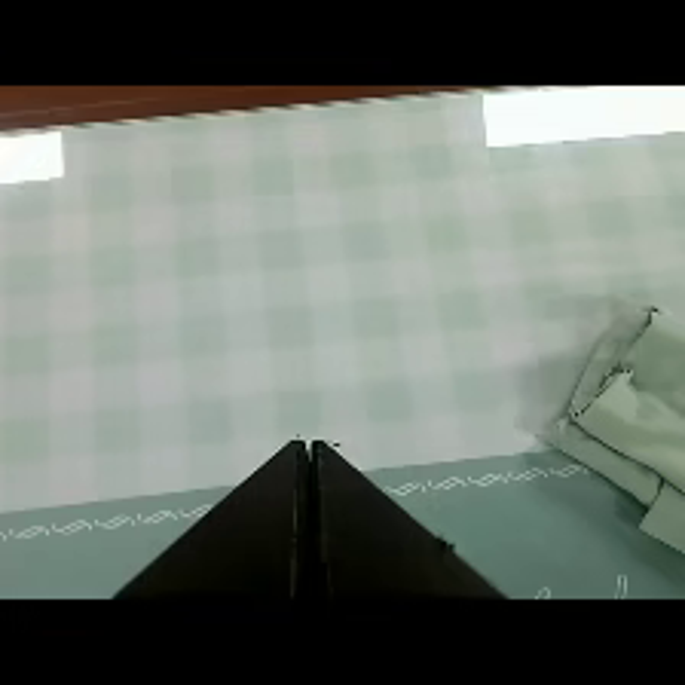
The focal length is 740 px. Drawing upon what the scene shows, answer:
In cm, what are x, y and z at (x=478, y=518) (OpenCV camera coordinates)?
(13.2, 13.6, 60.7)

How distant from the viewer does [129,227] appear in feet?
2.261

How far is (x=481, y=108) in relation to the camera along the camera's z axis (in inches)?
28.98

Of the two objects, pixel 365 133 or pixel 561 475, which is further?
pixel 365 133

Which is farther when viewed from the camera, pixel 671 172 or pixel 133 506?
pixel 671 172

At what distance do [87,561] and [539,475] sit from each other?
379 millimetres

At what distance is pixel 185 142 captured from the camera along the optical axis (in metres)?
0.721

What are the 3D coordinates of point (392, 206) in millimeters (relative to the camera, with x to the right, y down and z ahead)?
(70, -141, 699)

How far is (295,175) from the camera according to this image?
710mm

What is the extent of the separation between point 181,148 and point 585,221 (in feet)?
1.294

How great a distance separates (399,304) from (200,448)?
0.716ft

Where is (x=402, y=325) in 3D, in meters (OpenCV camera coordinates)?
(0.075, -0.026, 0.661)

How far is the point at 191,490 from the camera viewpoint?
2.002 ft

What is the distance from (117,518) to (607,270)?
0.487 metres

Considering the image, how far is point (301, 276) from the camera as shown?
675 millimetres

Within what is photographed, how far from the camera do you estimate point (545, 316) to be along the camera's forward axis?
66.5 centimetres

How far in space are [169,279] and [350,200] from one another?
18.6cm

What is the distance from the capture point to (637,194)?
0.704m

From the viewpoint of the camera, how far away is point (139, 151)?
717mm

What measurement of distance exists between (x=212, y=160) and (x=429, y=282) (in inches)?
9.54

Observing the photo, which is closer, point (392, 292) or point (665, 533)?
point (665, 533)
